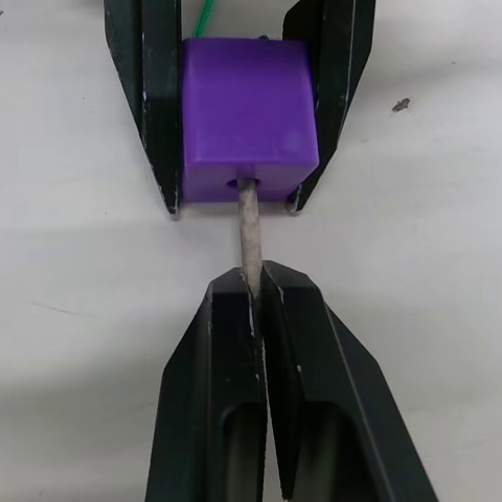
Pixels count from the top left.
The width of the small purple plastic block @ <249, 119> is 1.1 inches.
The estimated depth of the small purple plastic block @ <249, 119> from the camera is 3.5 inches.
